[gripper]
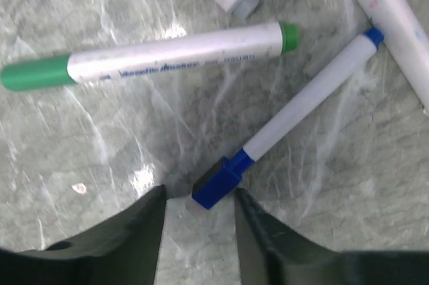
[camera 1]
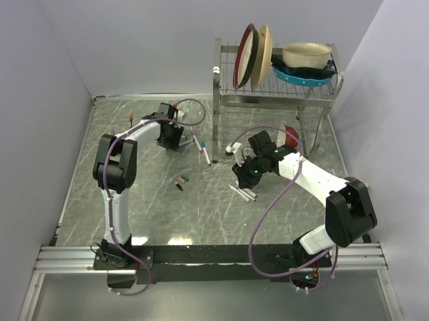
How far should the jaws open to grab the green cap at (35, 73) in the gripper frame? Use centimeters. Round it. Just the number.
1
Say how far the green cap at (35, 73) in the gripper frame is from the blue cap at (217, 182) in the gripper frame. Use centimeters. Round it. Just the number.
9
